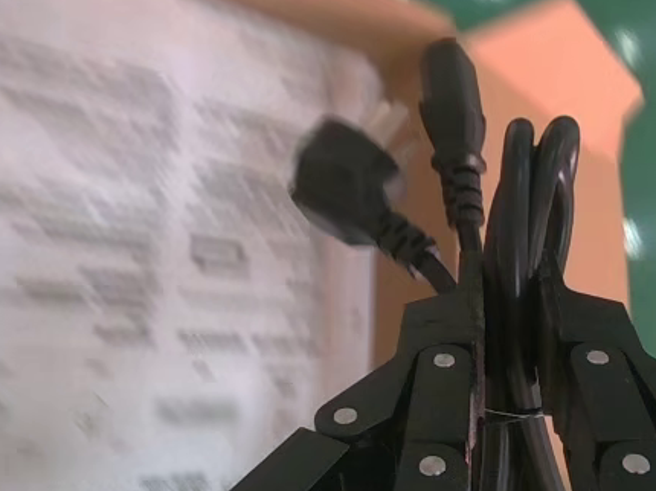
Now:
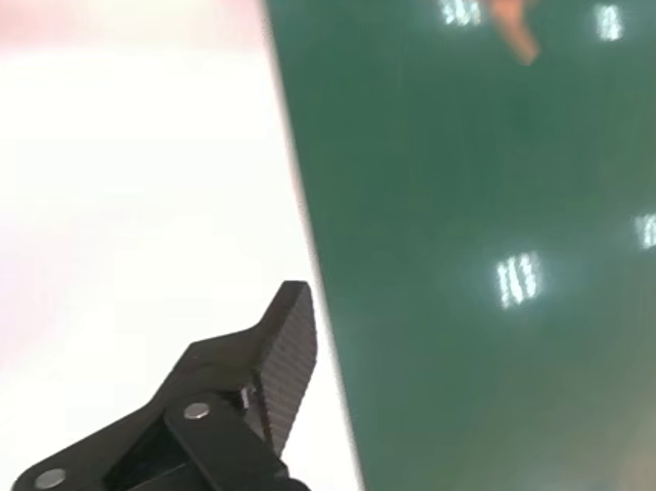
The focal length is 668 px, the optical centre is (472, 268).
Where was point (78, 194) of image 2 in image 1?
out of view
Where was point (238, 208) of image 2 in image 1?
out of view
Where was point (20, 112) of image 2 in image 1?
out of view
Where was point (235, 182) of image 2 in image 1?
out of view
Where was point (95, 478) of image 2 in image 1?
on the gripper
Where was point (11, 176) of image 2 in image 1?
out of view
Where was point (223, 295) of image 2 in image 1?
out of view
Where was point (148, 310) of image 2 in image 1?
out of view
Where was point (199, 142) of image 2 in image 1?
out of view
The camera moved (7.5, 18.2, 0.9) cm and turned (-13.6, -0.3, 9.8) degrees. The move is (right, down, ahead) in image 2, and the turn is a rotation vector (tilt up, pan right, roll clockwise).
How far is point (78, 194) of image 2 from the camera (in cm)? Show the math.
Match in image 1: out of view, so can't triangulate
Depth ≈ 24.4 cm
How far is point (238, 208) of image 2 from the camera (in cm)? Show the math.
Match in image 1: out of view, so can't triangulate
Depth ≈ 28.7 cm
